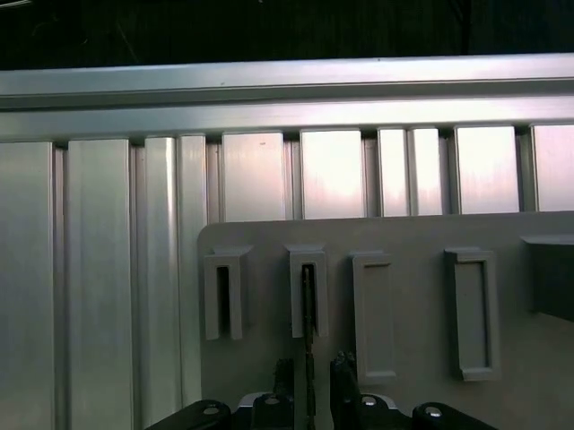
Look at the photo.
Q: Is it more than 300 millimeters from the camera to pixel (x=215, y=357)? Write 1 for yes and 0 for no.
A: 0
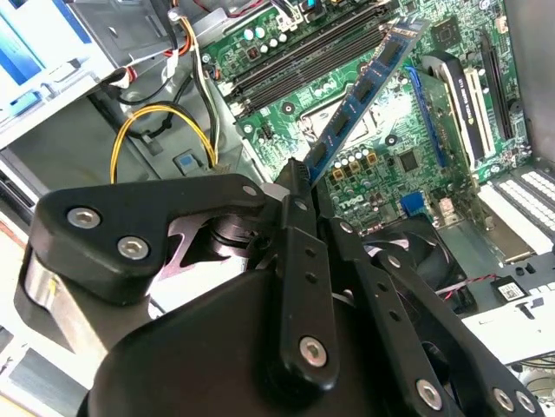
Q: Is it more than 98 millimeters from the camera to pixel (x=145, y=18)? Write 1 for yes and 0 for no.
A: 1
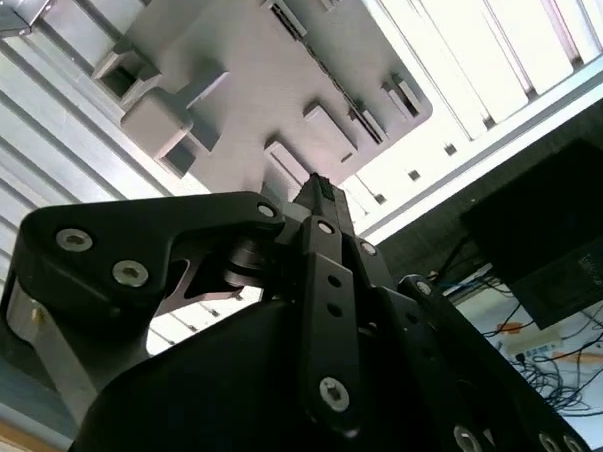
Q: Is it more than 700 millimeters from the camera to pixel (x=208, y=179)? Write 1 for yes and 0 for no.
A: 0
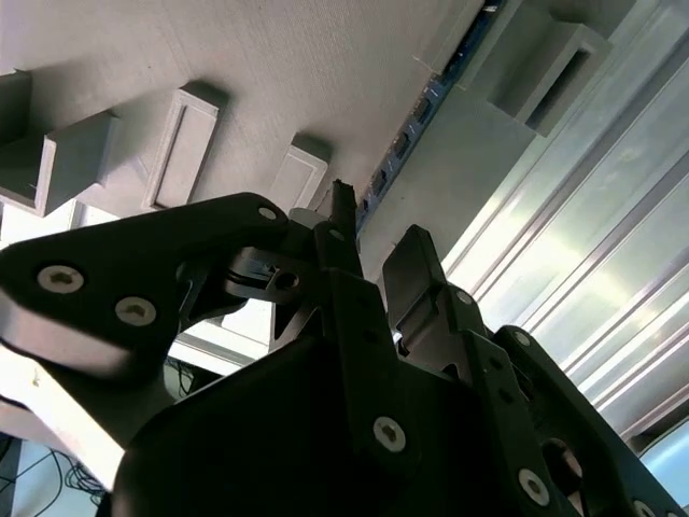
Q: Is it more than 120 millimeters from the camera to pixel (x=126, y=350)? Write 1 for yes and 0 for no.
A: 0
